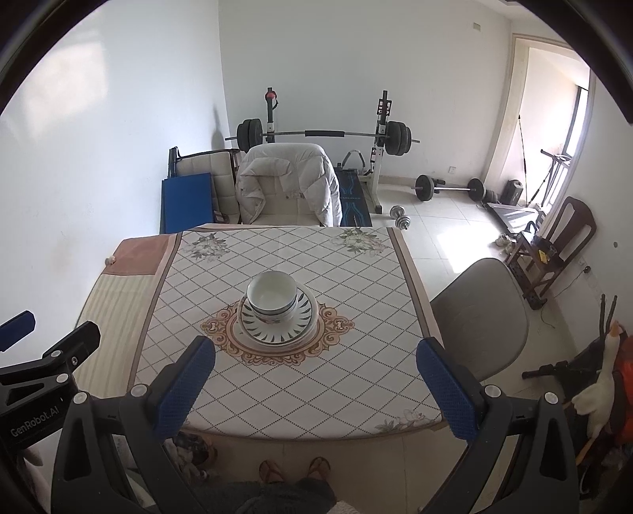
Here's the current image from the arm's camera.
Between the diamond-patterned cloth at (301, 256) and the barbell rack at (325, 134), the distance is 155 cm.
Measured from the camera, the spot at (258, 90) is 183 cm away.
Of the barbell rack at (325, 134) and the diamond-patterned cloth at (301, 256), the shallower in depth is the diamond-patterned cloth.
Looking at the spot at (196, 74) and the grey chair at (480, 316), what sits nearer the lens is the grey chair at (480, 316).
